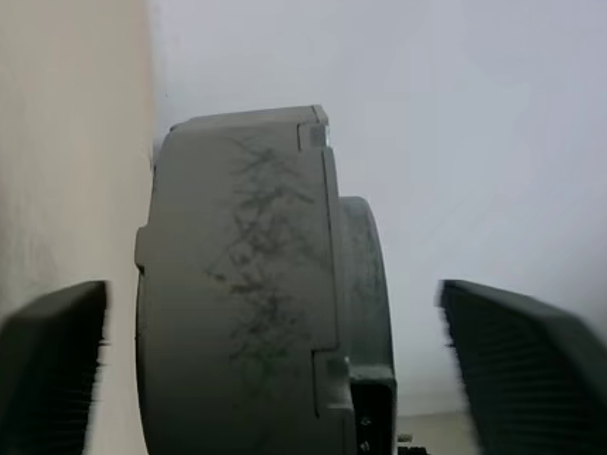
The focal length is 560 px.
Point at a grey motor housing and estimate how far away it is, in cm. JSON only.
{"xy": [268, 377], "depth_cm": 7.7}
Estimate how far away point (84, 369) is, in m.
0.10
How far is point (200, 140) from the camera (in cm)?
10.1
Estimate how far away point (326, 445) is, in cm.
7.5
